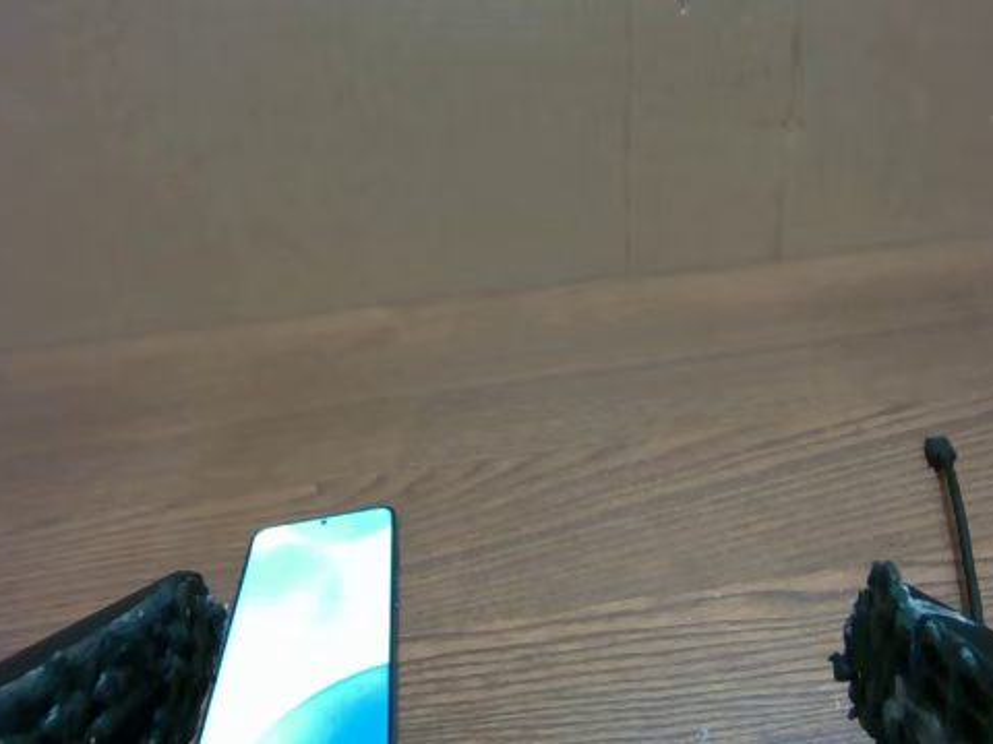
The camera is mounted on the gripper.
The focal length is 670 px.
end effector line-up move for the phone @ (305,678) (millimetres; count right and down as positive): -98, 164
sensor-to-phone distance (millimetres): 277
